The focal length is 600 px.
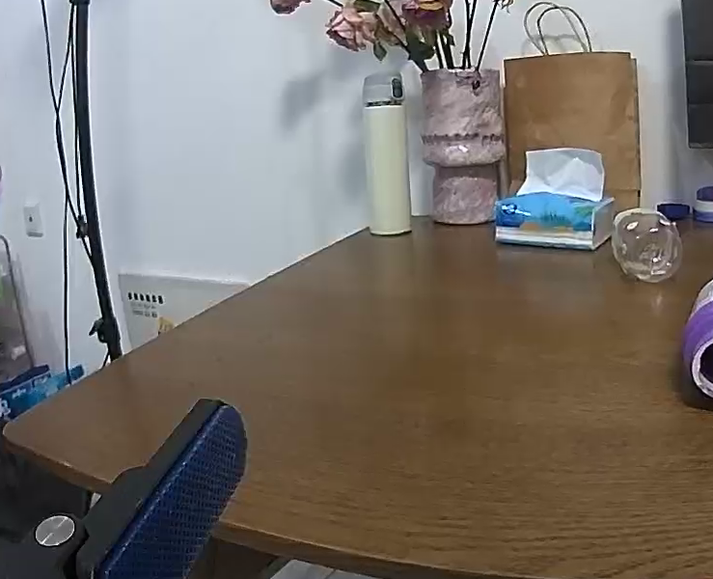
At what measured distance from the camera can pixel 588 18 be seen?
81.8cm

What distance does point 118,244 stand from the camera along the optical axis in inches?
54.79

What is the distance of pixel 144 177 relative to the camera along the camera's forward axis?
4.253 feet

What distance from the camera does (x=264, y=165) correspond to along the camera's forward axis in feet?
3.765

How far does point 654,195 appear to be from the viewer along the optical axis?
85.9 cm

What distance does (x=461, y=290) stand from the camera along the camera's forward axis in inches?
22.62

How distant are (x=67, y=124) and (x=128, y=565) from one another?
5.096ft

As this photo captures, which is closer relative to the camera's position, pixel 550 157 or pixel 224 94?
pixel 550 157

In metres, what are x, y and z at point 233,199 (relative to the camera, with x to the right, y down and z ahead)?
(-0.258, -0.179, 1.203)

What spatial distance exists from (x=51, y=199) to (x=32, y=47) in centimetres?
42.0

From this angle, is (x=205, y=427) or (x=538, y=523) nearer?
(x=205, y=427)

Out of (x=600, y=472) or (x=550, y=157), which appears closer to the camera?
(x=600, y=472)

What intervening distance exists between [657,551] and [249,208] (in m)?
1.077

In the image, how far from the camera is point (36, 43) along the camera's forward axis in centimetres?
137.3

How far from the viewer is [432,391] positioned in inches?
14.93

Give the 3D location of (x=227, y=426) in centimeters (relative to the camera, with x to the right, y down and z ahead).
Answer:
(-2.5, 2.6, 10.9)

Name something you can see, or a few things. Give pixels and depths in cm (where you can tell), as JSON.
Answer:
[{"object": "clear round glass", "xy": [648, 246]}, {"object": "tissue box", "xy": [554, 219], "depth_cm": 69.3}, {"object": "brown wooden table", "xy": [460, 381], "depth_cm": 38.7}]

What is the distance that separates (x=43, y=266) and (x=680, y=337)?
1.637 meters
